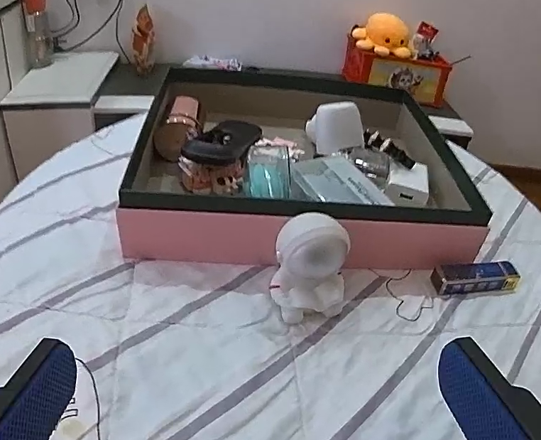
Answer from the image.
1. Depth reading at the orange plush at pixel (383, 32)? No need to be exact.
roughly 1263mm
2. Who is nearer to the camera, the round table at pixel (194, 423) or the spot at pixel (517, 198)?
the round table at pixel (194, 423)
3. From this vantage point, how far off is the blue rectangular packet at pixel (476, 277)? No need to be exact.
roughly 319mm
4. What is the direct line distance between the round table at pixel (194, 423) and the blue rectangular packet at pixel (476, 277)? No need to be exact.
roughly 236mm
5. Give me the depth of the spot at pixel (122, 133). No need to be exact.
roughly 446mm
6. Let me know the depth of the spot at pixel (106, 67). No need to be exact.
roughly 1301mm
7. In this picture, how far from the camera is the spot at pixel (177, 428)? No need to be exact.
roughly 217mm
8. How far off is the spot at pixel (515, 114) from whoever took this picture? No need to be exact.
roughly 1704mm
